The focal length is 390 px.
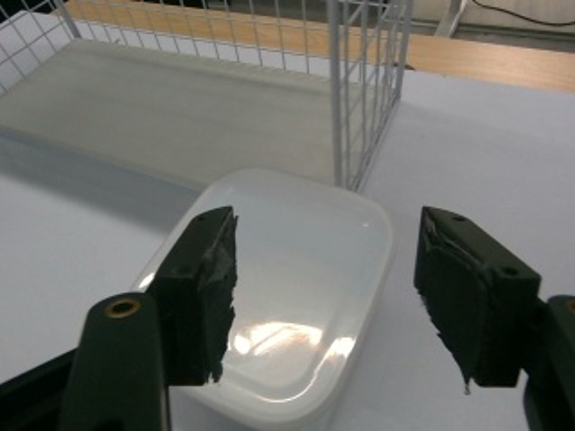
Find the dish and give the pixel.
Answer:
(300, 270)

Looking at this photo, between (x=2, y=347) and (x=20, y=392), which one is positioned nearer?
(x=20, y=392)

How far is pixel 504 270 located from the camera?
0.070 m

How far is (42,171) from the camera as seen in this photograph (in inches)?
14.03

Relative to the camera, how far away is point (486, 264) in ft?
0.235

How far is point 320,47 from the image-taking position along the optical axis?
433 millimetres

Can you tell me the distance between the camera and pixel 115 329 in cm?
6.4

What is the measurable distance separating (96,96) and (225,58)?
0.135 metres

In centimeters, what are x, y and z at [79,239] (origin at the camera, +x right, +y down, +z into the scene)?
(-16.1, 1.9, 30.5)

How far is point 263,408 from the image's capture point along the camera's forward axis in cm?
18.0

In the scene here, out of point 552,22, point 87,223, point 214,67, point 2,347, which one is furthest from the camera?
point 552,22

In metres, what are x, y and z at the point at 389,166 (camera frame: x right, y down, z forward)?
(0.080, -0.039, 0.308)

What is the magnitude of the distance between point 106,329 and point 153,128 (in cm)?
31.5

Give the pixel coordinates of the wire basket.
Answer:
(363, 88)

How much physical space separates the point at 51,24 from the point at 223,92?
31.4 cm

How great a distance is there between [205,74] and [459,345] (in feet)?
1.222

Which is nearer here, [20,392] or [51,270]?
[20,392]

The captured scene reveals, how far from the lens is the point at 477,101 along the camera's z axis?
0.339m

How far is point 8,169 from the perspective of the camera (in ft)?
1.190
